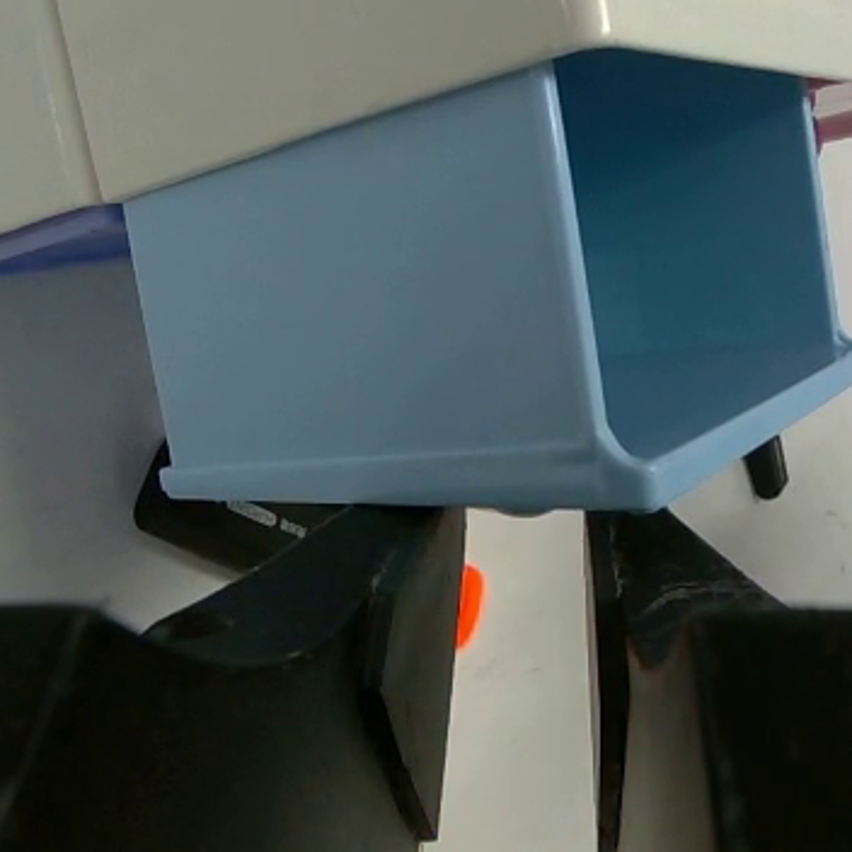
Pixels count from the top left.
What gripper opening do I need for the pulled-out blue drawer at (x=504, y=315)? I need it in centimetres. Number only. 4.3
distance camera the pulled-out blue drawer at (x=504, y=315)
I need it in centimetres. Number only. 9.4
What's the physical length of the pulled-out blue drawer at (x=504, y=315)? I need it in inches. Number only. 4.0
